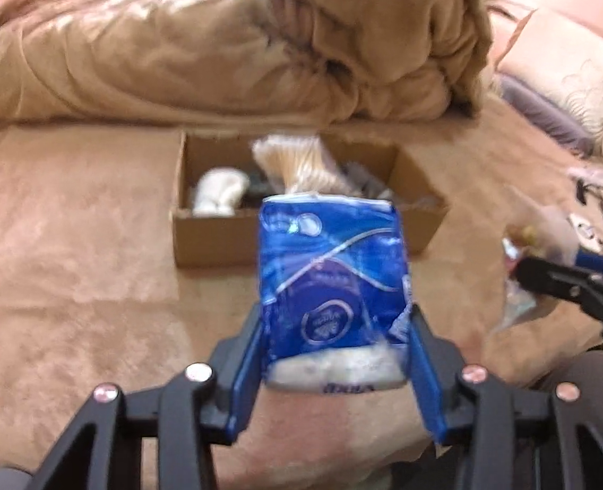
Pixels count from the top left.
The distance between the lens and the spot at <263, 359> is 10.5 centimeters.
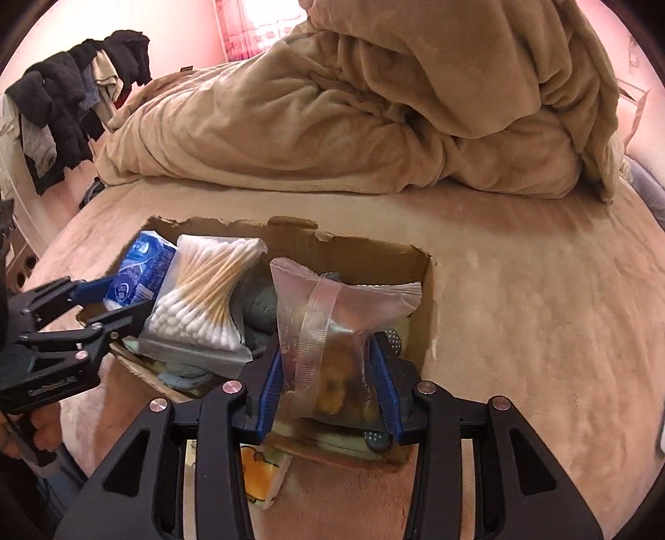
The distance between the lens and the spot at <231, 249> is 14.9 centimeters.
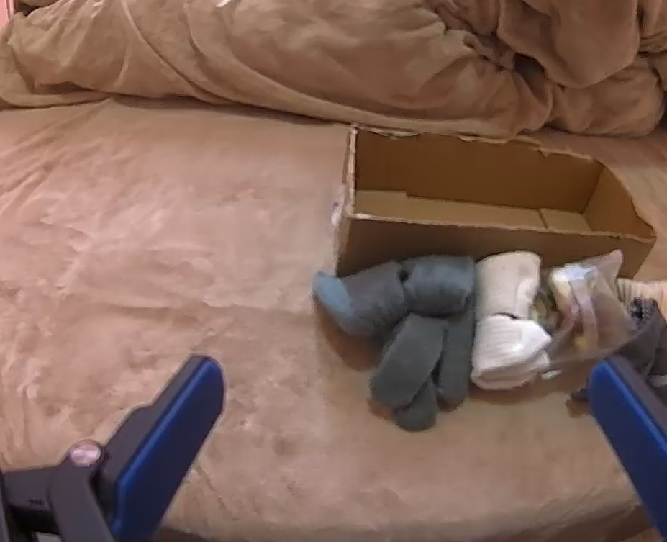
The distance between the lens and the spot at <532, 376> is 25.7 centimeters.
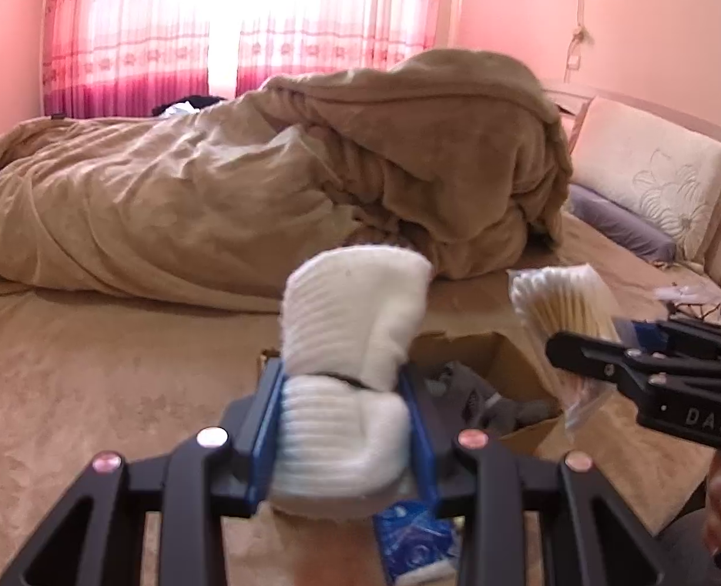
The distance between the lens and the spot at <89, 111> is 185.0 centimeters.
